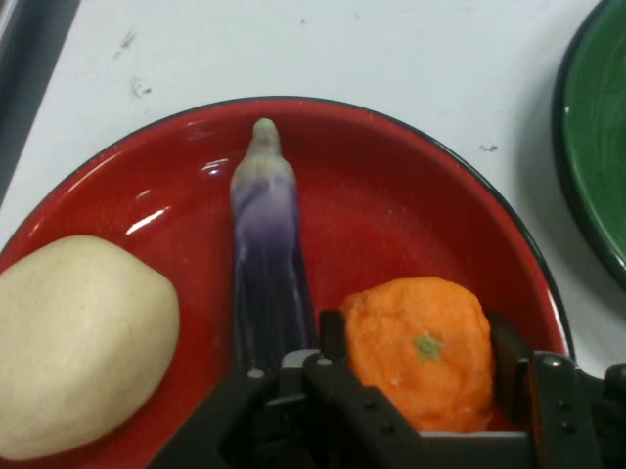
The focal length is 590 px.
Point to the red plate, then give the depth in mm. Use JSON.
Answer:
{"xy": [411, 194], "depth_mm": 259}

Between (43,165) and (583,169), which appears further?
(43,165)

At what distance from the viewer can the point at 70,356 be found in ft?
0.69

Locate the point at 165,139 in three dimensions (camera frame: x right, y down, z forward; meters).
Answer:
(-0.068, -0.044, 0.272)

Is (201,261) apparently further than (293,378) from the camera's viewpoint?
Yes

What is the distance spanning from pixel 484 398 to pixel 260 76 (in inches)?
8.80

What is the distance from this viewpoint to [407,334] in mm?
164

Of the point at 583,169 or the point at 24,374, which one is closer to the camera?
the point at 24,374

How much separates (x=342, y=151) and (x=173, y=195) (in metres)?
0.09

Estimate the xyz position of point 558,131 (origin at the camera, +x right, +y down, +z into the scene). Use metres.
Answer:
(0.100, -0.042, 0.245)

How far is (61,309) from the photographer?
0.21m

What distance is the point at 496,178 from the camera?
0.906 ft

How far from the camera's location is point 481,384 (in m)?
0.16

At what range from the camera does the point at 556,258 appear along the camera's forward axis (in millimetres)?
256

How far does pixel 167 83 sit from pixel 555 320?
237 mm

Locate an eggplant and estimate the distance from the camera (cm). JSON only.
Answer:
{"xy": [266, 265], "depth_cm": 23.9}

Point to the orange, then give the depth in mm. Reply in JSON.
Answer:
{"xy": [420, 351], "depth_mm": 161}

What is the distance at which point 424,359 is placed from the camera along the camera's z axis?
16.0 cm

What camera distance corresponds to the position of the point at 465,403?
0.15 meters

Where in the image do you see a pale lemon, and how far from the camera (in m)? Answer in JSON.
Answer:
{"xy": [79, 337], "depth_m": 0.211}

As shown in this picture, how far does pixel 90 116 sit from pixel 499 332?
0.26m
